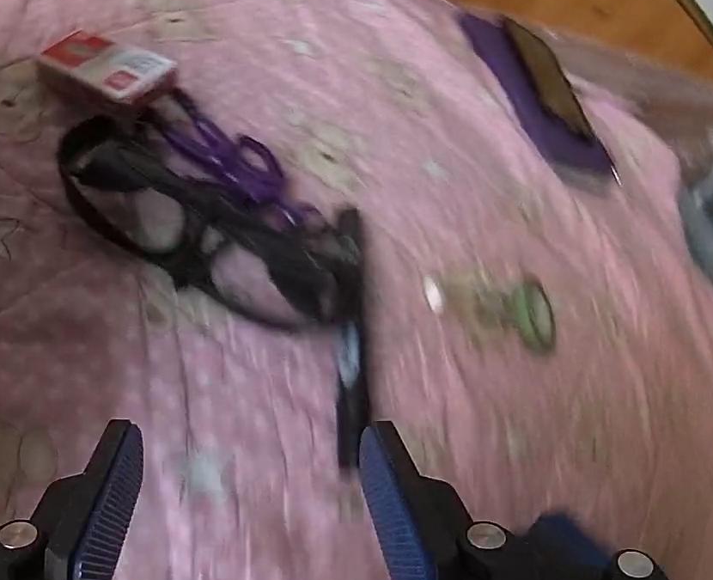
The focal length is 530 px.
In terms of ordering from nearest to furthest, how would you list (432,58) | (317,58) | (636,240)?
(317,58) → (432,58) → (636,240)

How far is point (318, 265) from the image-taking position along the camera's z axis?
0.23 m

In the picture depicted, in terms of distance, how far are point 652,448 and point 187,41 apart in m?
0.45

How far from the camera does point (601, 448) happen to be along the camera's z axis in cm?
32.8

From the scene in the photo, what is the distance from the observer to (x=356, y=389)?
0.23m

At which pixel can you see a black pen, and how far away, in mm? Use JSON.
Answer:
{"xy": [350, 363], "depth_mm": 232}

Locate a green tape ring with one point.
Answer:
(529, 311)

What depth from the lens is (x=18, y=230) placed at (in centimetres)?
18.0

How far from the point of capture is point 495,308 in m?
0.32

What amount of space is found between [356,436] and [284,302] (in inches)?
2.68

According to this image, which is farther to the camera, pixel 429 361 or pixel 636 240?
pixel 636 240

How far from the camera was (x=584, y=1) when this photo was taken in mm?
554

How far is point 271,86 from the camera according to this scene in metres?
0.30

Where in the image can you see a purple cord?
(228,156)

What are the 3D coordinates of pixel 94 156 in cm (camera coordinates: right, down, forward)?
(-10.4, -5.5, 19.1)

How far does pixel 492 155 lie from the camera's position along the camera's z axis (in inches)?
16.23

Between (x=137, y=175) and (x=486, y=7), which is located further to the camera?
(x=486, y=7)

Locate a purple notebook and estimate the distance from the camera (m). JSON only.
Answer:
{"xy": [517, 87], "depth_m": 0.485}

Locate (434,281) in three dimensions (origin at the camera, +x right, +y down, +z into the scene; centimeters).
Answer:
(4.4, -0.5, 30.0)

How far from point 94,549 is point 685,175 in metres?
0.95

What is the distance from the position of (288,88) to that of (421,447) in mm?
221
